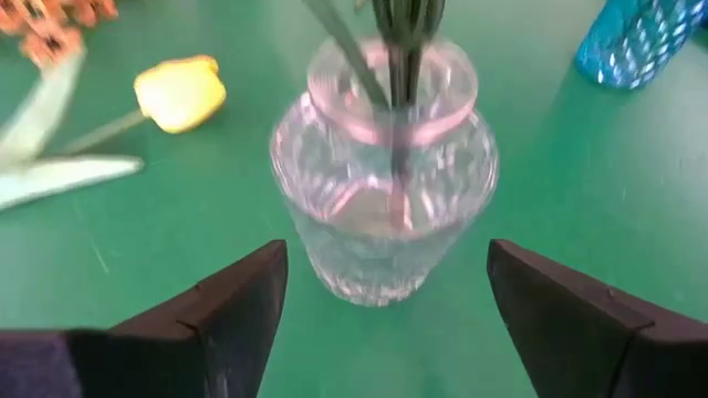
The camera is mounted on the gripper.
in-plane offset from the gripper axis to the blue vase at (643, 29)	right by 6.5 in; up by 3.0 in
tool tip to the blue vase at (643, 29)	9.1 in
